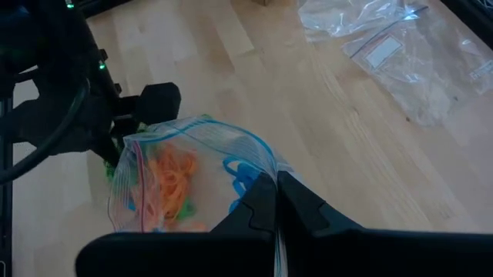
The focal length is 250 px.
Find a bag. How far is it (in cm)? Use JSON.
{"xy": [427, 62], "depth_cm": 34.9}
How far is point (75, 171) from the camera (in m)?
0.36
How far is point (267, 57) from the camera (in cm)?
39.2
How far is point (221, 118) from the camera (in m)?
0.36
